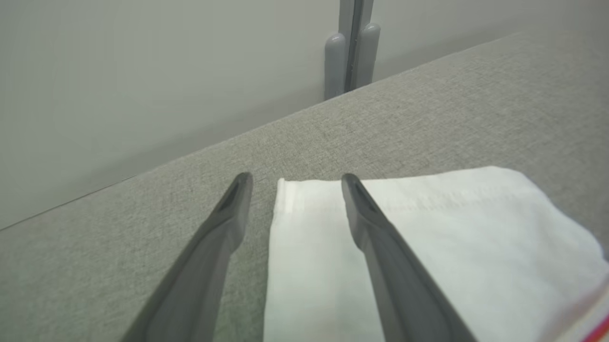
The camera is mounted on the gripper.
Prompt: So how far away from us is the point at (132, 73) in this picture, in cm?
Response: Estimated at 32.9cm.

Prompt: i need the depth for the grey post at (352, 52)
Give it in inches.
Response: The depth is 16.8in.

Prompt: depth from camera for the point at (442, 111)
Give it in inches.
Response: Roughly 5.8in from the viewpoint.

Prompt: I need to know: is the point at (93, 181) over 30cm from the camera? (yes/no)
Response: yes

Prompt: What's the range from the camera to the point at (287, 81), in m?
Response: Around 0.431m.

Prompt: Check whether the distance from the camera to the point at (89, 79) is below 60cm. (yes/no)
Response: yes

